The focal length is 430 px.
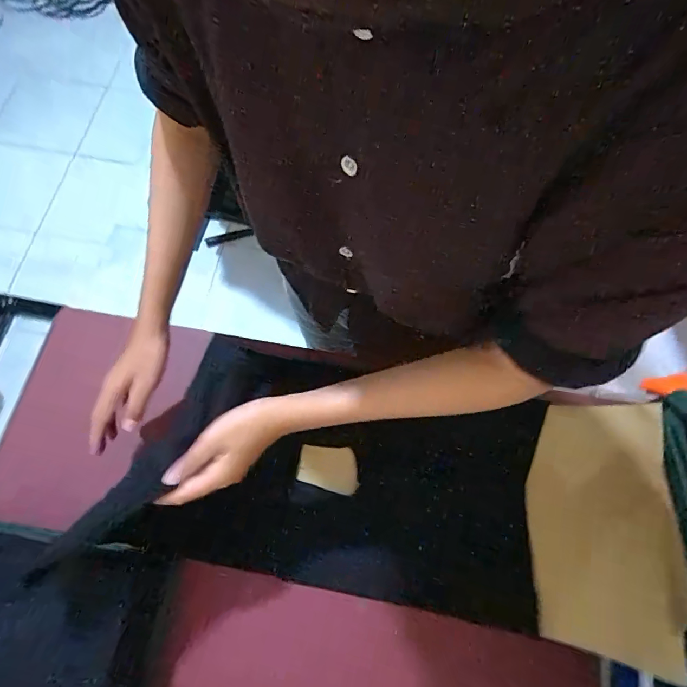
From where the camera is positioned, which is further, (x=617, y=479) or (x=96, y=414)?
(x=617, y=479)

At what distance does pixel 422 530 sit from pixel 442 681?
15.3 cm

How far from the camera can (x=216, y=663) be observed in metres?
0.484

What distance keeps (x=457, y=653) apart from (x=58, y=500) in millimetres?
528

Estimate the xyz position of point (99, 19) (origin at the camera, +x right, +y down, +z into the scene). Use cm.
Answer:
(-121.4, -161.4, 216.0)

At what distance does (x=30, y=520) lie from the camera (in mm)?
547

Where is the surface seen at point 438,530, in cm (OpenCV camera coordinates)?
(11.9, 23.4, 54.3)

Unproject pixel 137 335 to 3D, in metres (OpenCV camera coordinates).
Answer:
(-0.213, -0.009, 0.450)

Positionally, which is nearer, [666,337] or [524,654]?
[524,654]

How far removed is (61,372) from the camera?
609 mm

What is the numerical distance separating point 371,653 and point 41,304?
1.616 meters

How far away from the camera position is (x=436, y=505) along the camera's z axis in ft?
1.838

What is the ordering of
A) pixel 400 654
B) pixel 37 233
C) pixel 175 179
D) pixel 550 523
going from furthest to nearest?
pixel 37 233 > pixel 550 523 > pixel 400 654 > pixel 175 179

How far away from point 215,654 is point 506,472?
404 mm

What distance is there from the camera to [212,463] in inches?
14.76

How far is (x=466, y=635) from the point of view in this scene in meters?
0.481

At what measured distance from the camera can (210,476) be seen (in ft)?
1.234

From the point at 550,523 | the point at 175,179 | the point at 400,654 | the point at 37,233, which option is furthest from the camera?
the point at 37,233

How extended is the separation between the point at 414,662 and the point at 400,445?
24.4cm

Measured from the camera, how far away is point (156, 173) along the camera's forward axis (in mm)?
439

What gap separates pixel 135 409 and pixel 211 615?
266mm

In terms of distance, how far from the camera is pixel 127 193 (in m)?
1.899
